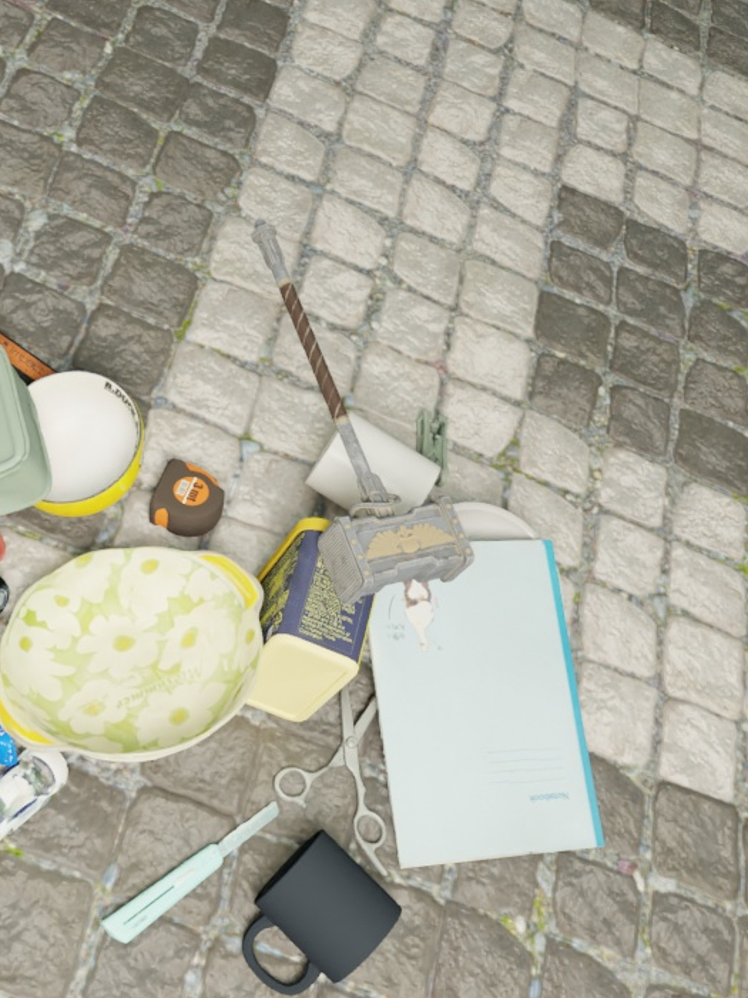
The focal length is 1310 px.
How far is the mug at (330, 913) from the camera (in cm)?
91.8
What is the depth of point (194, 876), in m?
0.930
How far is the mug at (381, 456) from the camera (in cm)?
113.7
